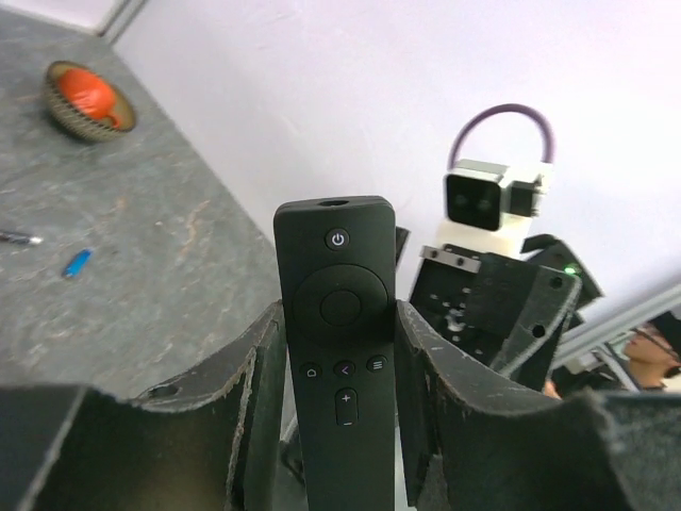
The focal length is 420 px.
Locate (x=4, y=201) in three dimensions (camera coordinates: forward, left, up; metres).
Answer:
(0.419, 0.348, 0.056)

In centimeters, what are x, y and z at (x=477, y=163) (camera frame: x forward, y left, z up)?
(29.1, -9.1, 6.5)

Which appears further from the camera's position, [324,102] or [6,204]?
[324,102]

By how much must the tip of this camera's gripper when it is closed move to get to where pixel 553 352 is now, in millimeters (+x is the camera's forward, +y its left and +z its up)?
(91, -122, -36)

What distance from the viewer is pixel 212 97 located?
2.607ft

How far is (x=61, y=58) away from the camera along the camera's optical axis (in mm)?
630

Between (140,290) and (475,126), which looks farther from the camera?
(475,126)

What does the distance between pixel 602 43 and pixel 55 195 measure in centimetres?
79.8

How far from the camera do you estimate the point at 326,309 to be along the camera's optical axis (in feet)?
0.464

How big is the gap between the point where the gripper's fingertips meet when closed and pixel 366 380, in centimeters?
2.8

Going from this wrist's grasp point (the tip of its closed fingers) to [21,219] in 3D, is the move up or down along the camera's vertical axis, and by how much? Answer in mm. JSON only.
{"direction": "up", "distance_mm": 57}

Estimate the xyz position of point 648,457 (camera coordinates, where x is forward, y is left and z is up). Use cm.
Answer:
(3.1, -2.2, -1.5)

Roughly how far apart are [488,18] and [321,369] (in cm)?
71.3

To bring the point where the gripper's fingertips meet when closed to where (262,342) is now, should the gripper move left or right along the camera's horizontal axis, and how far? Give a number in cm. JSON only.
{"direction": "left", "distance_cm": 1.9}

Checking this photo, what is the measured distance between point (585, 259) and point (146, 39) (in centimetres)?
92.1

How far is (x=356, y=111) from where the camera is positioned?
756mm

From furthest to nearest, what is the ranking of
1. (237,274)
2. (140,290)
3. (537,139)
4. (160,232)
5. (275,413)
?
(537,139), (237,274), (160,232), (140,290), (275,413)

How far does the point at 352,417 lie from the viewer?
0.520ft

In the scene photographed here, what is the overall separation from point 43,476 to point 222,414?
0.033 m

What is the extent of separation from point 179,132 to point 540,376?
757mm

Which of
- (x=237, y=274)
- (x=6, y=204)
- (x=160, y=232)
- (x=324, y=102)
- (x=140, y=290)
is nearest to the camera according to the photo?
(x=6, y=204)

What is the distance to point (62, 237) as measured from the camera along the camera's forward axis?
44.6cm

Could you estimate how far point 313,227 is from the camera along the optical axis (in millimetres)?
131

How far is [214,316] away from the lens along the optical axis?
0.564m

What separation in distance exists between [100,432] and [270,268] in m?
0.731

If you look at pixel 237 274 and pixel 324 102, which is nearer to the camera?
pixel 237 274

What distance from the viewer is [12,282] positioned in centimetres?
37.8
